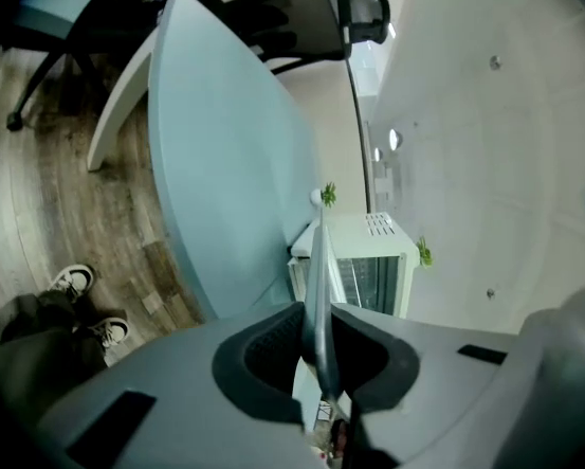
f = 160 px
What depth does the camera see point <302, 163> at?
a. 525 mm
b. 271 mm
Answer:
a. 525 mm
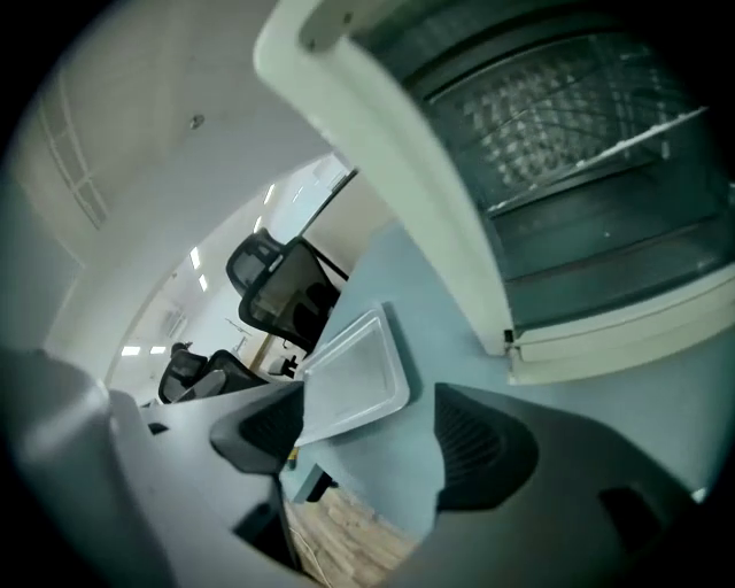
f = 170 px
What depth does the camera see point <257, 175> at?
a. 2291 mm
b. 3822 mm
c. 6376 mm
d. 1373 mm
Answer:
a. 2291 mm
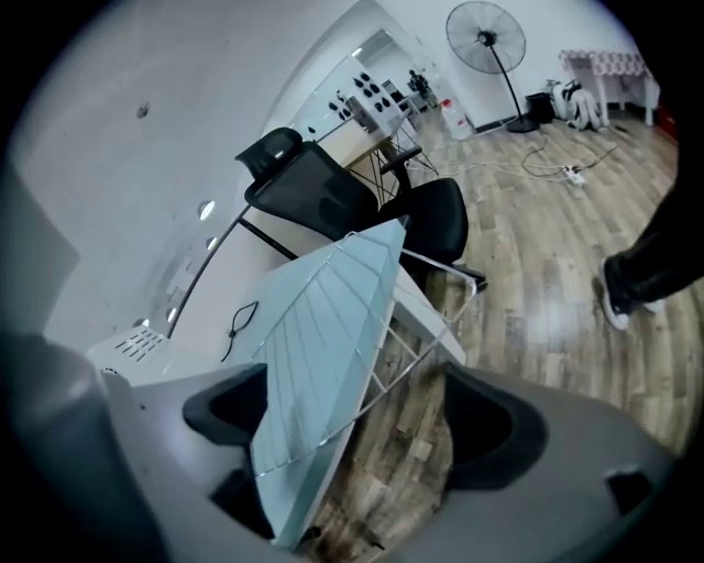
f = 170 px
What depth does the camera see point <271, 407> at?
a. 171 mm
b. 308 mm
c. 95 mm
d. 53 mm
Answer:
a. 171 mm
